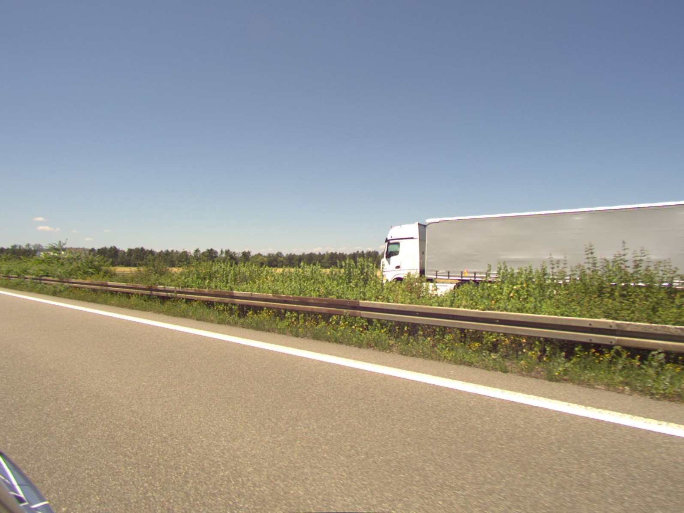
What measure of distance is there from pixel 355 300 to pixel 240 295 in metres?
3.11

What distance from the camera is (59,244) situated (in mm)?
24289

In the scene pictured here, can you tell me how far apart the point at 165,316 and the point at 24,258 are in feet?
81.7

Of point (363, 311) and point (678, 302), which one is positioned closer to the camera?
point (678, 302)

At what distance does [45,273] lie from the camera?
2173cm

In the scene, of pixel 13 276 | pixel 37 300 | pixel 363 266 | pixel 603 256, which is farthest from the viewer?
pixel 13 276

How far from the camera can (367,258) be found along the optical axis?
31.5 ft

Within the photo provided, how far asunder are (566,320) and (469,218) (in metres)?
14.7

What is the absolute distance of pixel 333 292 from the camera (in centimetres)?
983

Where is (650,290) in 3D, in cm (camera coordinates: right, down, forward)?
(433, 46, 596)

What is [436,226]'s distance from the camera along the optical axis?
20.9m

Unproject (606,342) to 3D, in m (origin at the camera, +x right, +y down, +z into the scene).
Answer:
(3.25, 1.02, 5.22)

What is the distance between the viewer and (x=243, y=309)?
10644mm

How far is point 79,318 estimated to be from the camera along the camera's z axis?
37.2 feet

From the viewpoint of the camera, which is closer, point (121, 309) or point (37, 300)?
point (121, 309)

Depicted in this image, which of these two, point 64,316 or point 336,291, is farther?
point 64,316

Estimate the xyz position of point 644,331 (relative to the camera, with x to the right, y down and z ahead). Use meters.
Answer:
(3.55, 0.85, 4.98)

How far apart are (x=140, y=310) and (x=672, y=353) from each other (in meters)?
12.4

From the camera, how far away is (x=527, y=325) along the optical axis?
19.2 feet

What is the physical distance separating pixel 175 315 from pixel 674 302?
10.6 m

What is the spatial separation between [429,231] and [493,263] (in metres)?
13.5

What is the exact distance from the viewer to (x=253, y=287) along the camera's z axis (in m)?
10.4

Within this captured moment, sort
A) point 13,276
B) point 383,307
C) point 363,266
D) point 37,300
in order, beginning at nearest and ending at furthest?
1. point 383,307
2. point 363,266
3. point 37,300
4. point 13,276
